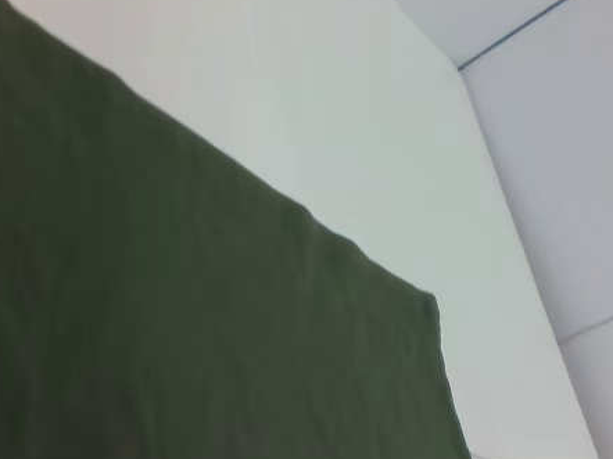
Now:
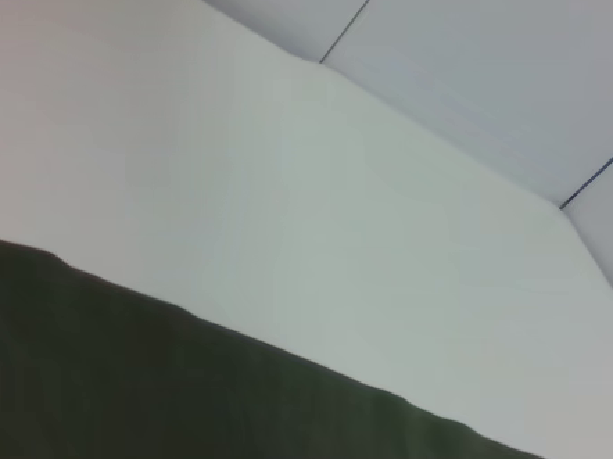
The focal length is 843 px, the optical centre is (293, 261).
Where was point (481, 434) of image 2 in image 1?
[367, 256]
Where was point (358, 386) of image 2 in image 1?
[270, 190]
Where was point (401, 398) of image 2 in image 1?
[305, 210]
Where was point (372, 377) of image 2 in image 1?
[282, 185]
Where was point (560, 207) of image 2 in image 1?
[458, 68]
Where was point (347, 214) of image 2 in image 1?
[274, 26]
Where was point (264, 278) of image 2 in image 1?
[195, 68]
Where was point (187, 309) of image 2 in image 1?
[123, 81]
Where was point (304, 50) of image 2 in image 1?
out of view
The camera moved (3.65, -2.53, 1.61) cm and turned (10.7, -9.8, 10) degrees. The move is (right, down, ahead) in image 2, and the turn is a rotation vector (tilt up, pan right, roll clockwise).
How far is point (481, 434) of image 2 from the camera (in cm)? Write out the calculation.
Match in image 1: (367, 256)
Lens distortion: small
Without the rotation = (367, 256) rotated by (-10.7, 9.8, -10) degrees = (530, 390)
Shift in x = 530 - 481 = 49 px
Pixels from centre = 530 - 293 = 237 px
Depth = (focal length · move right - pixels from centre · move ahead) / shift = (843 · 3.65 - 237 · 1.61) / 49 = (3076.95 - 381.57) / 49 = 2695.38 / 49 = 55.0 cm
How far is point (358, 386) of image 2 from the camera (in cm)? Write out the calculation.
Match in image 1: (270, 190)
Lens distortion: small
Without the rotation = (270, 190) rotated by (-10.7, 9.8, -10) degrees = (417, 340)
Shift in x = 417 - 358 = 59 px
Pixels from centre = 417 - 293 = 124 px
Depth = (focal length · move right - pixels from centre · move ahead) / shift = (843 · 3.65 - 124 · 1.61) / 59 = (3076.95 - 199.64) / 59 = 2877.31 / 59 = 48.8 cm
